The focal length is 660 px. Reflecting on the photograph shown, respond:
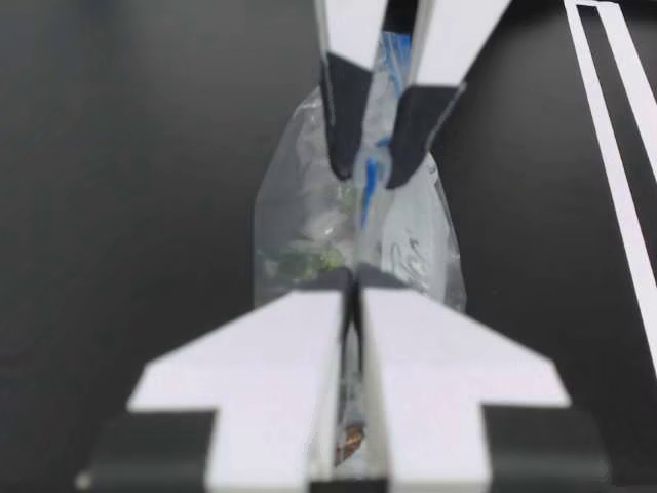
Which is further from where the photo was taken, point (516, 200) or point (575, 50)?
point (575, 50)

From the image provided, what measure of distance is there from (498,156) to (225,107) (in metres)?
0.17

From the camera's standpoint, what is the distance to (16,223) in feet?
1.07

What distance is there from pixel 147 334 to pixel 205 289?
0.03 metres

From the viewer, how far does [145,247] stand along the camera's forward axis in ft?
1.05

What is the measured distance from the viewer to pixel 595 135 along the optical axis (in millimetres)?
397

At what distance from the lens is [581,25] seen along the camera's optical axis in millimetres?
492

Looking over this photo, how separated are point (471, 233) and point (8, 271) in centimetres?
22.4

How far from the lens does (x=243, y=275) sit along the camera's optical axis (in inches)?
12.17

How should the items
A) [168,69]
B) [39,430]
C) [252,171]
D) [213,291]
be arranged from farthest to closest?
[168,69] > [252,171] > [213,291] > [39,430]

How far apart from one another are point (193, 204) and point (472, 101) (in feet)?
0.62

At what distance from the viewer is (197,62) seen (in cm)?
43.4

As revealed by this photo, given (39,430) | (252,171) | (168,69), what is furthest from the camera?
(168,69)

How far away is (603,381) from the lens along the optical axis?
27.8 cm

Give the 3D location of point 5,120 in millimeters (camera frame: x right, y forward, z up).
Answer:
(-201, 382, 72)

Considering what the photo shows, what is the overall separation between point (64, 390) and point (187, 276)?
73 mm

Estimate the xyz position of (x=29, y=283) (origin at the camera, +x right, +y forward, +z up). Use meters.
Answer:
(-0.147, 0.301, -0.019)

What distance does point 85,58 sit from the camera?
431 millimetres

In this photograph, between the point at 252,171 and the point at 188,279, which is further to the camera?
the point at 252,171

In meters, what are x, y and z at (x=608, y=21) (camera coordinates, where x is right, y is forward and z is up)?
(0.198, 0.499, 0.170)

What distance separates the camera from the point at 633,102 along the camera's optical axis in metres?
0.42

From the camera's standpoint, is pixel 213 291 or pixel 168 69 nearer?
pixel 213 291

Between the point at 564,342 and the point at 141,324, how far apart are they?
0.614 feet
